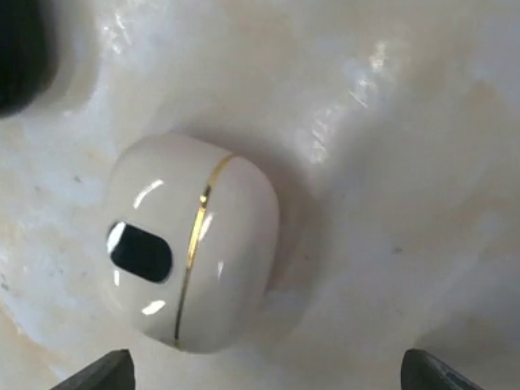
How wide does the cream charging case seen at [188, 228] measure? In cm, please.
Looks like 4.3 cm.
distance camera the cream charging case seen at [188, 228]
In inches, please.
5.3 in or so.
